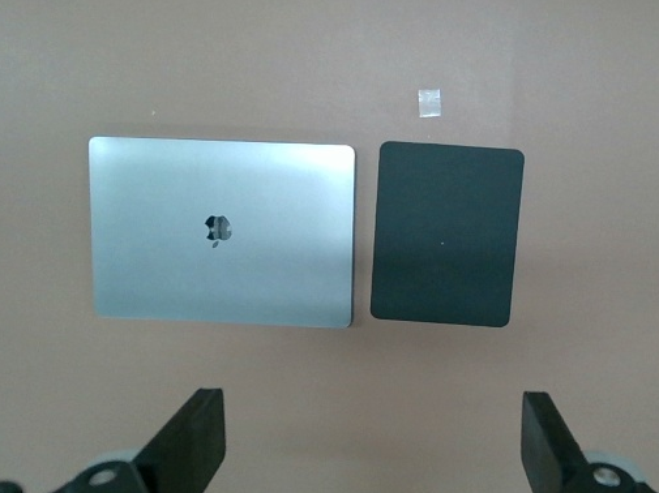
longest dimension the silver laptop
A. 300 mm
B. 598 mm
A. 300 mm
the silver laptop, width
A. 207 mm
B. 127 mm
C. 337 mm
A. 207 mm
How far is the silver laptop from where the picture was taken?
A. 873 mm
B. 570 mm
B. 570 mm
